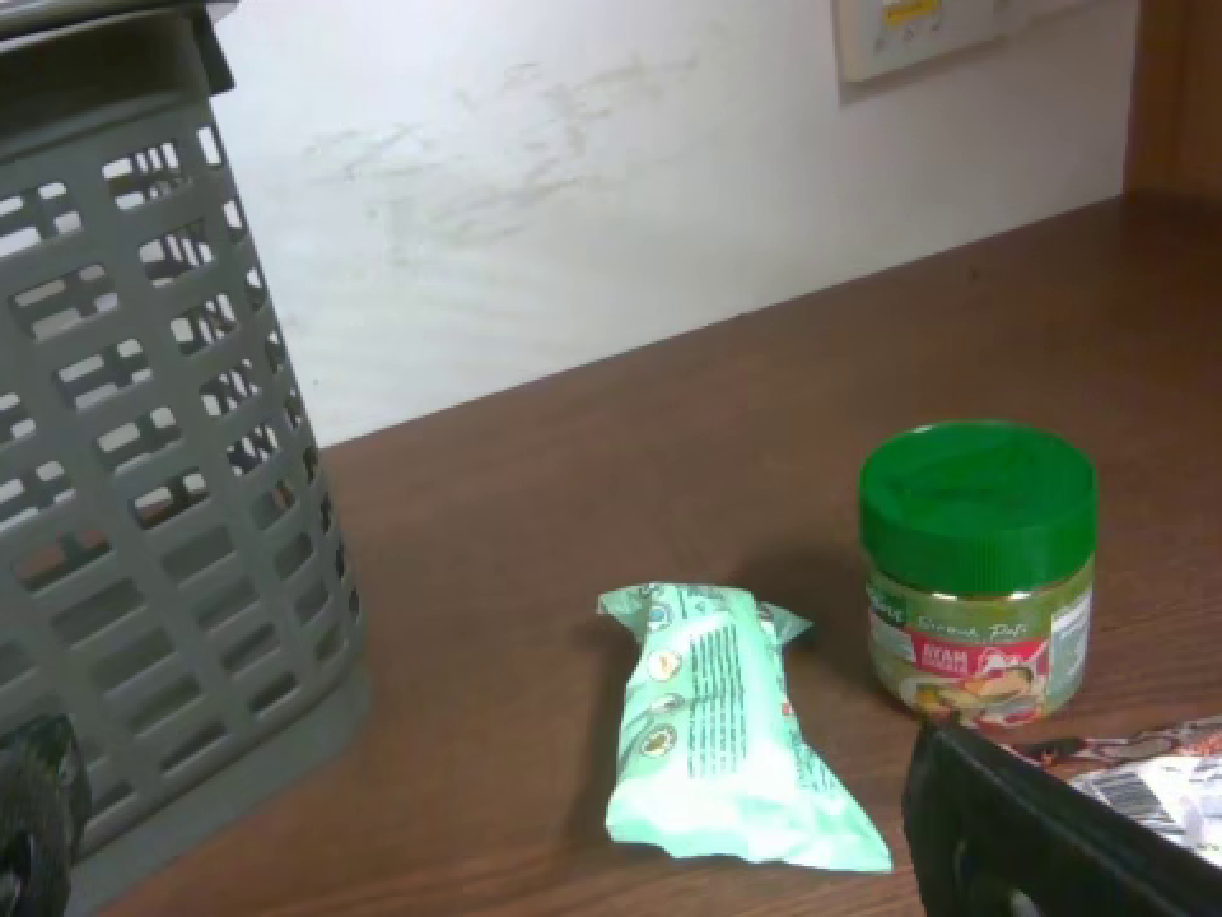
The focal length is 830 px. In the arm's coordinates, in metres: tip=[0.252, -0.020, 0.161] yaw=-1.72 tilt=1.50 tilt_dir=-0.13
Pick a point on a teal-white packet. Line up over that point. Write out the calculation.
Teal-white packet: at (726, 790)
Where the gripper would land: below the image
Gap right in the image ≈ 0.030 m
Gap up in the image ≈ 0.099 m
Image right, in the arm's axes = (cos(yaw), sin(yaw)) = (cos(-1.72), sin(-1.72)) = (-0.149, -0.989)
Image up, in the arm's axes = (-sin(yaw), cos(yaw)) = (0.989, -0.149)
Move = gap right · image right + gap up · image up = 0.030 · (-0.149, -0.989) + 0.099 · (0.989, -0.149) = (0.093, -0.044) m
New position = tip + move = (0.252, -0.020) + (0.093, -0.044) = (0.345, -0.064) m
Length of the move = √(0.093² + (-0.044)²) = 0.103 m
Lined up already (within 0.02 m)? 0.103 ≥ 0.02, so no
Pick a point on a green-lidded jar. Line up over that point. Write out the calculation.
Green-lidded jar: at (976, 485)
Where the gripper would land: below the image
Gap right in the image ≈ 0.128 m
Gap up in the image ≈ 0.154 m
Image right, in the arm's axes = (cos(yaw), sin(yaw)) = (cos(-1.72), sin(-1.72)) = (-0.149, -0.989)
Image up, in the arm's axes = (-sin(yaw), cos(yaw)) = (0.989, -0.149)
Move = gap right · image right + gap up · image up = 0.128 · (-0.149, -0.989) + 0.154 · (0.989, -0.149) = (0.133, -0.150) m
New position = tip + move = (0.252, -0.020) + (0.133, -0.150) = (0.385, -0.170) m
Length of the move = √(0.133² + (-0.150)²) = 0.200 m
Lined up already (within 0.02 m)? 0.200 ≥ 0.02, so no
